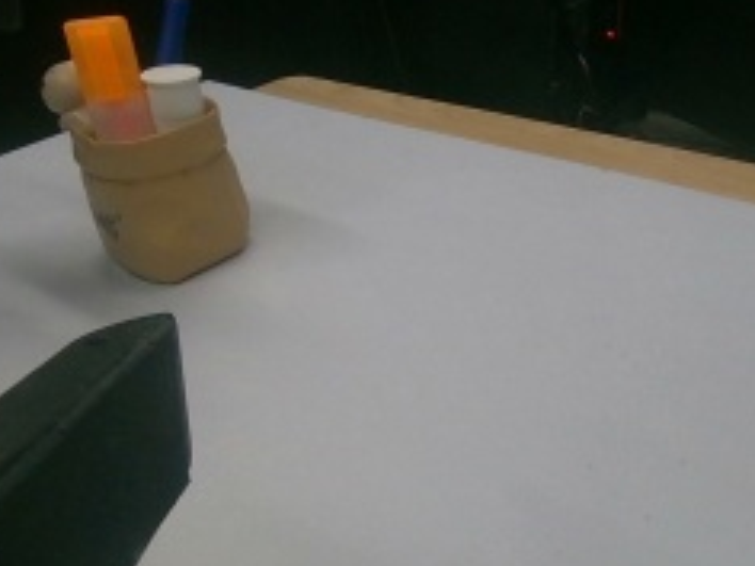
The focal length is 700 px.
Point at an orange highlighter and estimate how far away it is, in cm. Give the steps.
Location: (97, 33)
Edge pixels: (93, 18), (125, 138)
Apparent span = √((125 - 93)² + (138 - 18)²) = 124 px
Real span ≈ 5.3 cm
Distance from the camera = focal length · real span / apparent span = 700 · 5.3 / 124 = 29.9 cm
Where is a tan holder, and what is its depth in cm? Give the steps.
Location: (164, 183)
Edge pixels: (90, 208), (234, 164)
Apparent span = √((234 - 90)² + (208 - 164)²) = 151 px
Real span ≈ 7.2 cm
Distance from the camera = focal length · real span / apparent span = 700 · 7.2 / 151 = 33.4 cm
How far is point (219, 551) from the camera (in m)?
0.22
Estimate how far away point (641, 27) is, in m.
2.02
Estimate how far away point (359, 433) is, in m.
0.26
